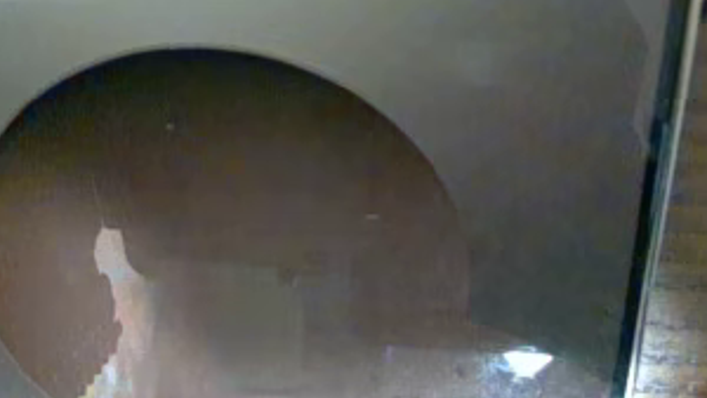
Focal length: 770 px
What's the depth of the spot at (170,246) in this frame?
6.9 centimeters

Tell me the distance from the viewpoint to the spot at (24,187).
6.5 centimeters

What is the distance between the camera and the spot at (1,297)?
7.1 centimeters

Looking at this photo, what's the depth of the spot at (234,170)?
6.5 centimeters

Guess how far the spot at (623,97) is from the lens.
6.1 centimeters

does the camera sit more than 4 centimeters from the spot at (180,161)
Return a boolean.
true

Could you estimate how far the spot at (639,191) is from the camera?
6.5 centimeters

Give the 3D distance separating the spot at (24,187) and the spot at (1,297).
1.3 centimeters

